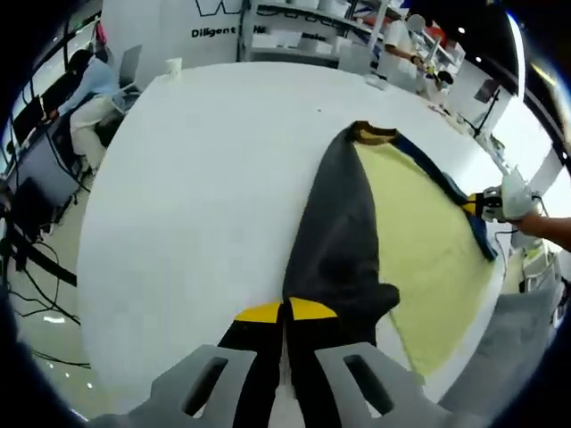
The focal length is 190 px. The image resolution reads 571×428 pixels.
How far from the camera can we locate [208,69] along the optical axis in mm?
545

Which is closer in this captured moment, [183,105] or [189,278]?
[189,278]

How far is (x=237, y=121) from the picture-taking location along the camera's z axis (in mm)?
310

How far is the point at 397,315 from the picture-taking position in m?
0.158

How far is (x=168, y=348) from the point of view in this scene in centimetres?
11.2

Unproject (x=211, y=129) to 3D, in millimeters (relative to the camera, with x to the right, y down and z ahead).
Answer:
(-134, -146, 287)

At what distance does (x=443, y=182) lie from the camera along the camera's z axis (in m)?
0.300

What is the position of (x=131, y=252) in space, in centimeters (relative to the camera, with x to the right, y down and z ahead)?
(-17.4, 4.4, 15.2)

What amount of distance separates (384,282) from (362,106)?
0.511 meters

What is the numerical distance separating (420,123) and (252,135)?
68.8 cm

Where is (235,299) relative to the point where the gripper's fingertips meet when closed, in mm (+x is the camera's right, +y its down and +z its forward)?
(-45, 27, 29)

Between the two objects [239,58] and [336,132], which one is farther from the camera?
[239,58]

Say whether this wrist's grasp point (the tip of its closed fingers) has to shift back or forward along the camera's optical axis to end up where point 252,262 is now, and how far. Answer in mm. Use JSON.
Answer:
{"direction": "forward", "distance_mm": 52}

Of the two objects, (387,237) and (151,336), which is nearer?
(151,336)

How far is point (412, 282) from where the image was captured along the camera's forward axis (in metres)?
0.183

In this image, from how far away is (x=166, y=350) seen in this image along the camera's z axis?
0.360 ft

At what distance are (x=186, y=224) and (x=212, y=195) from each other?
48mm

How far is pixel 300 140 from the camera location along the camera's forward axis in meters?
0.300

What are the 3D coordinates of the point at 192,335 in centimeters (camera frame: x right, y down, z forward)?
(-8.6, 10.8, 12.6)

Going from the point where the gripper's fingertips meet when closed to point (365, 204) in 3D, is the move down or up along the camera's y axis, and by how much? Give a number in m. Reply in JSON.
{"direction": "up", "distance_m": 0.061}

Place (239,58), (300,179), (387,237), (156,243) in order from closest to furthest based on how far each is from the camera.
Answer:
(156,243), (387,237), (300,179), (239,58)

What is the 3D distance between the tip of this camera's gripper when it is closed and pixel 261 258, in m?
0.062

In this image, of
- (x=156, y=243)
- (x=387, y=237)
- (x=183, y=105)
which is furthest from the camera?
(x=183, y=105)

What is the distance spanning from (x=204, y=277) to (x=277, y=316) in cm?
10.3

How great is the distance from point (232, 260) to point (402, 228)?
0.716 ft

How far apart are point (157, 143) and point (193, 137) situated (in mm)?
69

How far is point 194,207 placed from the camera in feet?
0.652
